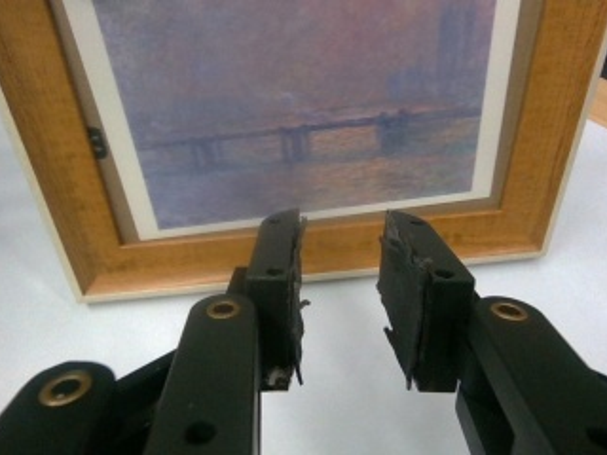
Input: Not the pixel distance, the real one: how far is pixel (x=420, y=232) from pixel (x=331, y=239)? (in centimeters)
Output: 10.8 centimeters
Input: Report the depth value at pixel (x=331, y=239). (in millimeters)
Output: 204 millimeters
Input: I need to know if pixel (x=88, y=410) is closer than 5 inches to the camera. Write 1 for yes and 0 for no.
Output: 1
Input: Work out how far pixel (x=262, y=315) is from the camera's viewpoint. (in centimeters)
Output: 8.0 centimeters
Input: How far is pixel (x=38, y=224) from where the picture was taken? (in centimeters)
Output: 24.6 centimeters
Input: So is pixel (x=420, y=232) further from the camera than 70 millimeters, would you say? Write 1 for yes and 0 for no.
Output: 1
